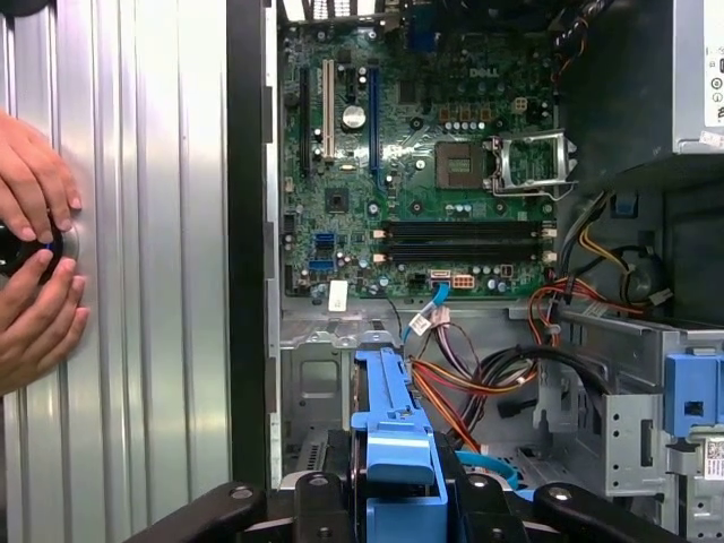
Q1. Can you tell me whether the blue rail at (390, 420) or point (203, 506) is closer to the camera?
A1. point (203, 506)

Q2. depth from camera for point (398, 427)
A2. 0.134 m

Q3. Point (318, 422) nearer to the lens than point (276, 195)?
A3. no

Q4. What depth would a depth sensor at the camera report for point (35, 53)?
A4. 0.412 m

Q5. What is the distance between point (35, 53) and the blue rail at (390, 420), measured point to point?
A5. 0.486 m

Q6. Tell me the distance from the viewpoint to point (399, 166).
A6. 0.400 m

Q7. How far does point (468, 282) lie from the point of view of this shot?
A7. 0.392 m

